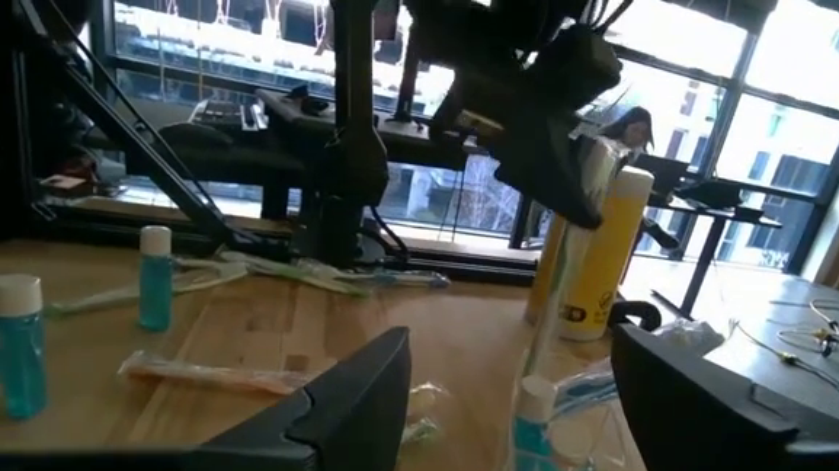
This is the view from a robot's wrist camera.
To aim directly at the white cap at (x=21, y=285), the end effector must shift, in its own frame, down.
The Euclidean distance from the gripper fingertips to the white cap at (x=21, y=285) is 33.8 cm.
